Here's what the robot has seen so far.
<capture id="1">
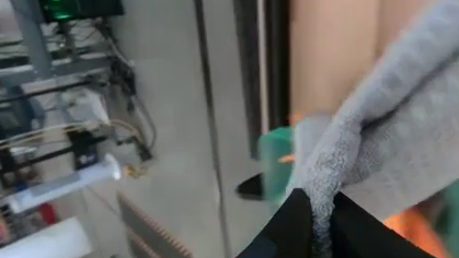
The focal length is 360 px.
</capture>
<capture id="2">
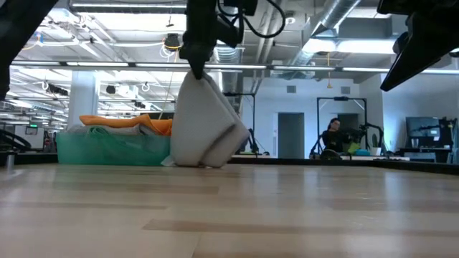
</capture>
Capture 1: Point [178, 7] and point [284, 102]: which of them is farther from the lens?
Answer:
Point [178, 7]
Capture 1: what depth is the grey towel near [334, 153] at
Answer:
Approximately 0.10m
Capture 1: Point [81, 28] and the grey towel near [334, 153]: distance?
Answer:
Approximately 2.99m
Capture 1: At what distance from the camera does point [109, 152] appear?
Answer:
Approximately 3.73m
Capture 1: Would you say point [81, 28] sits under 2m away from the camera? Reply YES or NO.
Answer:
NO
